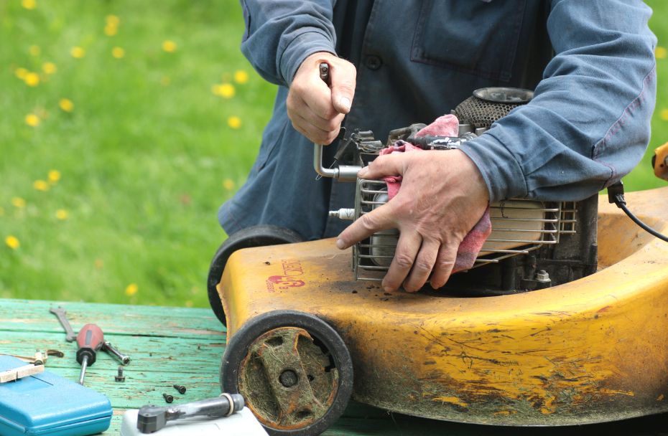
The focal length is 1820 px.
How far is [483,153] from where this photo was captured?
11.0 feet

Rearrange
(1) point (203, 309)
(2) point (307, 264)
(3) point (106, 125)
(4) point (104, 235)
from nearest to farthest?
(2) point (307, 264)
(1) point (203, 309)
(4) point (104, 235)
(3) point (106, 125)

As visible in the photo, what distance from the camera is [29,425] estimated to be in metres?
3.27

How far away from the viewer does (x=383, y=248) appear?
11.8 ft

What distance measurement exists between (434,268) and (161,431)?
0.72 metres

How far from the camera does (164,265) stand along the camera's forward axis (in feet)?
23.6

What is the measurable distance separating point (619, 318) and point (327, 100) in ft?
2.34

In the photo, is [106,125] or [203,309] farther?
[106,125]

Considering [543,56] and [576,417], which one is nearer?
[576,417]

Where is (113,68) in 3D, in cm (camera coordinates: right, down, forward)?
(-117, -79, 965)

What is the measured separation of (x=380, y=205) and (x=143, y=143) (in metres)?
5.26

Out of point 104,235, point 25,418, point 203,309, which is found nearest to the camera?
point 25,418

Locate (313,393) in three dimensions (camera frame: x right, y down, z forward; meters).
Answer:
(-0.04, 0.33, 3.44)

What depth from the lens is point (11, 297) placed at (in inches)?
261

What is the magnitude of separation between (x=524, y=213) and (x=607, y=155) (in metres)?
0.20

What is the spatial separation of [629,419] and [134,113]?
5.54 meters

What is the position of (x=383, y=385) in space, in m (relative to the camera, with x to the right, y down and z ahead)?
(0.10, 0.32, 3.49)

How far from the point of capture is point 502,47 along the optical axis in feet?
14.5

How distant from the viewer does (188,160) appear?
859cm

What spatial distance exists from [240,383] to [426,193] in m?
0.50

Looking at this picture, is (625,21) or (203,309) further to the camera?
(203,309)

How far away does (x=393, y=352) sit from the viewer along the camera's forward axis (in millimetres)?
3443

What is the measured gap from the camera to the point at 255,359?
3437mm
